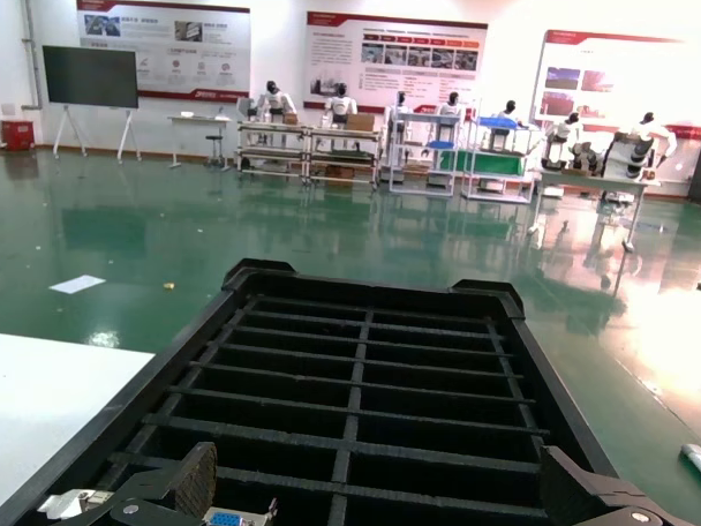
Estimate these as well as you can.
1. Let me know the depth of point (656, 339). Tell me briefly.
Looking through the camera, point (656, 339) is about 2.59 m away.
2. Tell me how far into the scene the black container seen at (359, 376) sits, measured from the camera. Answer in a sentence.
The depth at the black container seen at (359, 376) is 0.40 m.
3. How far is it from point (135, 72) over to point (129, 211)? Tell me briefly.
The distance from point (135, 72) to point (129, 211) is 2.91 m.
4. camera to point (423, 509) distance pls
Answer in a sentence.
From the viewpoint of this photo, point (423, 509) is 0.27 m away.
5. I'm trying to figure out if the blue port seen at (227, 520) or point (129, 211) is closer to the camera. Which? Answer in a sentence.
From the camera's viewpoint, the closer of the blue port seen at (227, 520) and point (129, 211) is the blue port seen at (227, 520).
